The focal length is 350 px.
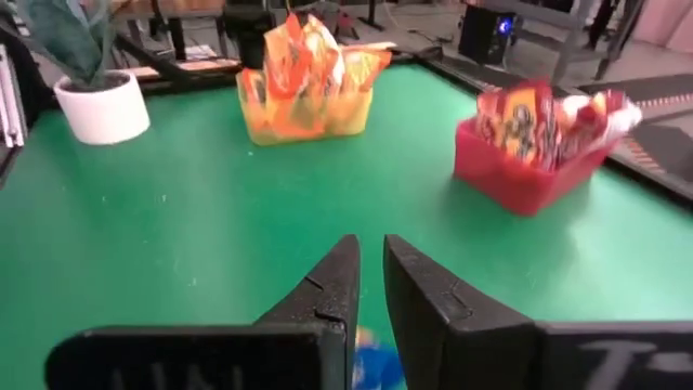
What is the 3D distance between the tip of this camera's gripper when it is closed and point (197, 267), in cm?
26.4

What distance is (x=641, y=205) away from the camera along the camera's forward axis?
418mm

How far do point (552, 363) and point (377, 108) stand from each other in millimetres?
599

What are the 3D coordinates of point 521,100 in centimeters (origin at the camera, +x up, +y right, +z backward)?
(9.7, 18.8, -37.0)

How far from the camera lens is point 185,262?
1.071ft

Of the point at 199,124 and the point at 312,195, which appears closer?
the point at 312,195

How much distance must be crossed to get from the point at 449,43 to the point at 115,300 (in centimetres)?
399.0

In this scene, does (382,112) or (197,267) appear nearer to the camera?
(197,267)

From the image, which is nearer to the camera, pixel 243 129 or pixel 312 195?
pixel 312 195

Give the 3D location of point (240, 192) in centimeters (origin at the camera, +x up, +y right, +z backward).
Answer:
(0.0, -12.0, -41.2)

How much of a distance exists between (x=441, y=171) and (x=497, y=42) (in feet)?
10.73

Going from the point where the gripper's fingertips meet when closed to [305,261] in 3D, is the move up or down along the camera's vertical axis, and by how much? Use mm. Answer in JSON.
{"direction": "down", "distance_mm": 47}

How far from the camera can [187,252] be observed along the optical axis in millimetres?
336

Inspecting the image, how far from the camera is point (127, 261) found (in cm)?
32.5

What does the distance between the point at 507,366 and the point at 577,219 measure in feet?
1.41

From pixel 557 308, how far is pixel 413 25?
447.1 cm

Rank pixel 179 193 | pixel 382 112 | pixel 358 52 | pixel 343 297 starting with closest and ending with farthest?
pixel 343 297
pixel 179 193
pixel 358 52
pixel 382 112

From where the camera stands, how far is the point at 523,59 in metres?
3.27

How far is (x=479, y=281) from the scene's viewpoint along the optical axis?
321 mm

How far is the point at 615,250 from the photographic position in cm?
35.7

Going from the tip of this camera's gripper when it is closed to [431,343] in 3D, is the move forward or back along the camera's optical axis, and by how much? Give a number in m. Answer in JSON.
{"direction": "back", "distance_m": 0.044}

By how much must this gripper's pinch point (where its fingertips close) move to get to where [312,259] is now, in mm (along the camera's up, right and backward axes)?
(-45, -40, -226)

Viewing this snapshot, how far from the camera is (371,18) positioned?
4.25 metres

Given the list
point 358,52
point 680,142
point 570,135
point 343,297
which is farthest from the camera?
point 680,142

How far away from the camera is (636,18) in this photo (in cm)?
299.6

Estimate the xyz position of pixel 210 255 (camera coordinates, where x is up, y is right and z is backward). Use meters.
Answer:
(-0.060, -0.127, -0.335)

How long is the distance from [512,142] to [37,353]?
1.505ft
